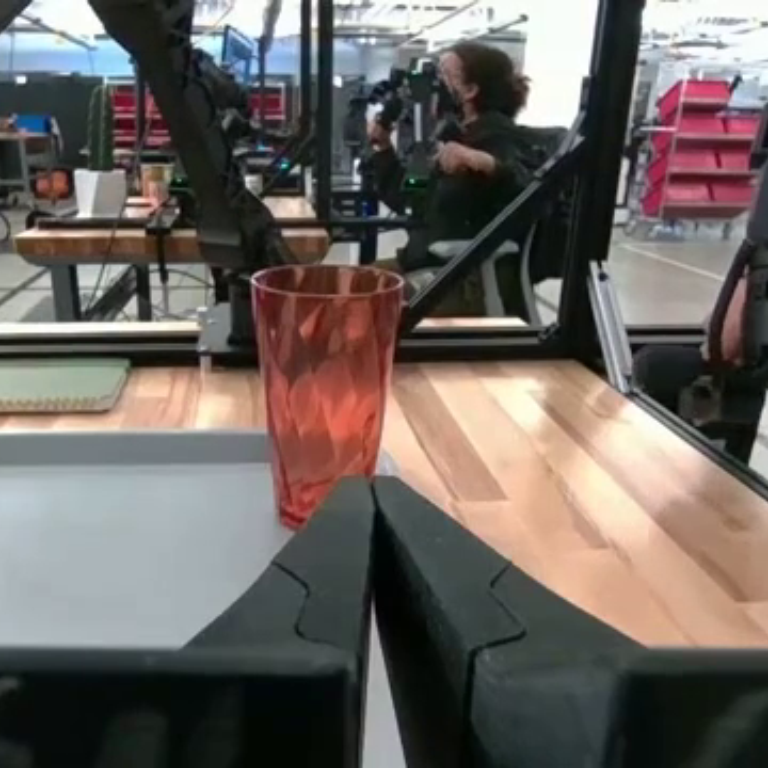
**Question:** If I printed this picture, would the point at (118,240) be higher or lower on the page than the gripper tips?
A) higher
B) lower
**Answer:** A

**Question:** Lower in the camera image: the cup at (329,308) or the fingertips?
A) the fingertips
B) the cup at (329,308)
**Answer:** A

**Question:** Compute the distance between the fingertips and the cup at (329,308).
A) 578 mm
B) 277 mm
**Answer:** B

